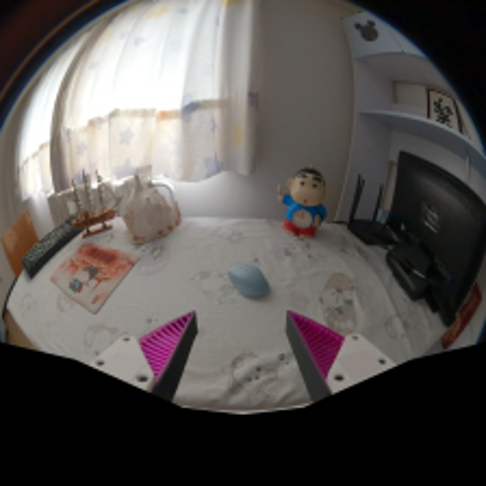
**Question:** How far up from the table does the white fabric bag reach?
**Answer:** 13.9 cm

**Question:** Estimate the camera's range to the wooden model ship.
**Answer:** 47.2 cm

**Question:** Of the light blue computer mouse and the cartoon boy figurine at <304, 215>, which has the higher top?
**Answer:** The cartoon boy figurine

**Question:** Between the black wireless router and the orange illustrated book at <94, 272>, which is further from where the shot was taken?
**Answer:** The black wireless router

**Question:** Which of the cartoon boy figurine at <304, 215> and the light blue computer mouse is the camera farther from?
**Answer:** The cartoon boy figurine

